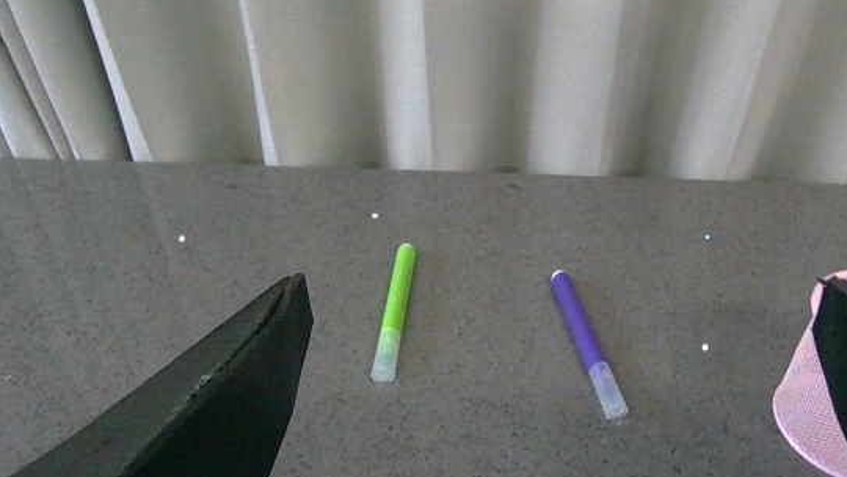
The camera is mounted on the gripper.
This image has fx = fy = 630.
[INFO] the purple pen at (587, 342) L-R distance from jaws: right 2.2 in
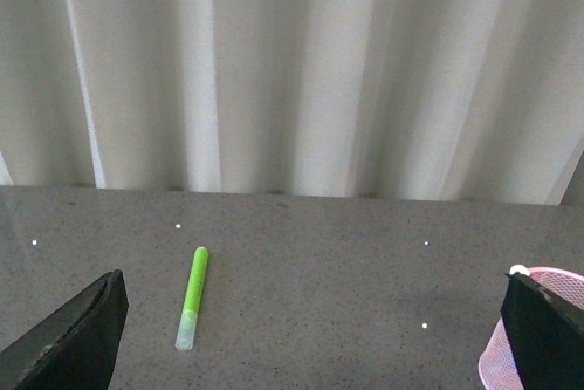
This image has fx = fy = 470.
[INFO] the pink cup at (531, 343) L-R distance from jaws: right 1.7 in
